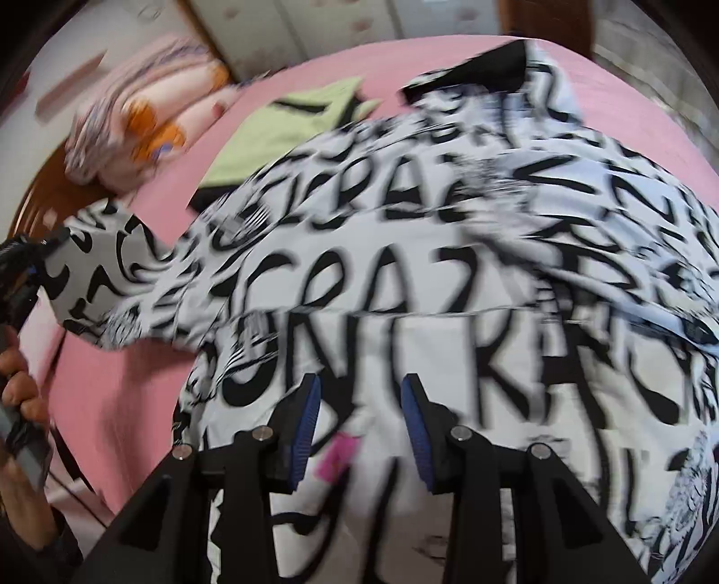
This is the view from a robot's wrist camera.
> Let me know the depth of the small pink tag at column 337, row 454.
about 15.5 centimeters
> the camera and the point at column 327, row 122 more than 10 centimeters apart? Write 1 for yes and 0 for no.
1
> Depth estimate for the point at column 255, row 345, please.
about 20.6 centimeters
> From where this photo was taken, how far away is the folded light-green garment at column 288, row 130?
about 35.3 centimeters
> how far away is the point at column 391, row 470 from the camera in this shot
about 14.0 centimeters
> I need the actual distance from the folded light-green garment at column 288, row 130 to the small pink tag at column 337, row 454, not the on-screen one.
about 43.1 centimeters
